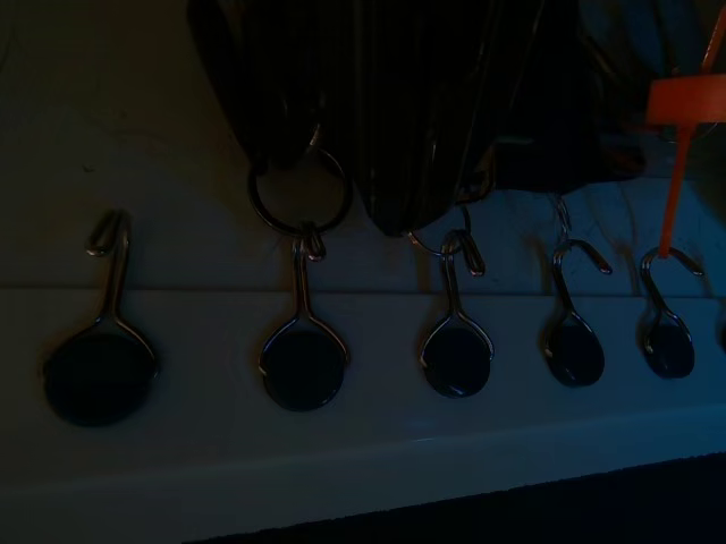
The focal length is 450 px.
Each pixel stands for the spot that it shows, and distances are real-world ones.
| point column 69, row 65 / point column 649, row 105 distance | 174 millimeters |
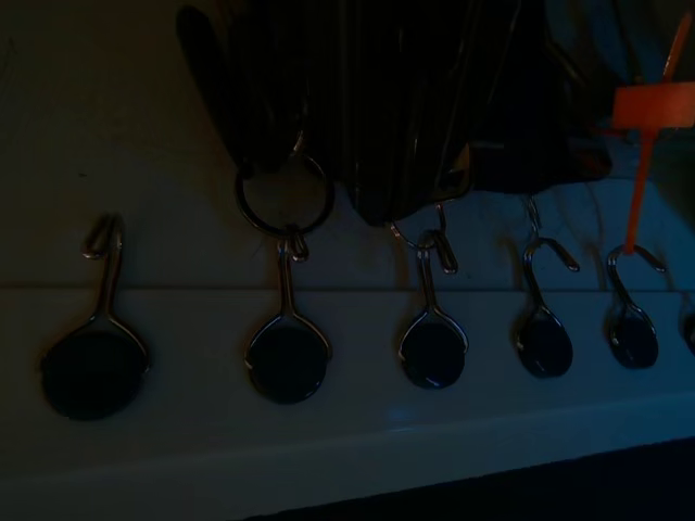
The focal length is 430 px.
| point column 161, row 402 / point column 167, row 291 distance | 27 millimeters |
